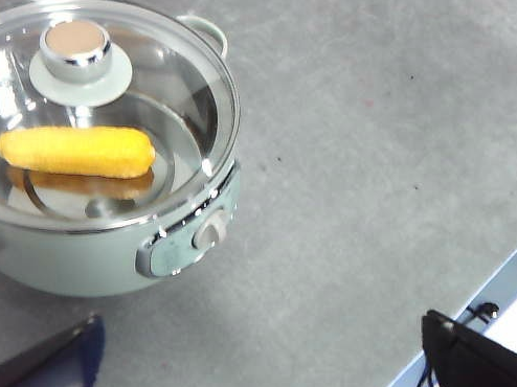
the on-screen vertical direction for getting the pot at [88, 254] to the lid at [80, 96] is up
The answer for where the pot at [88, 254] is vertically in the image relative to the yellow corn at [77, 150] is down.
Direction to move the gripper sideways, away from the pot at [88, 254]: right.
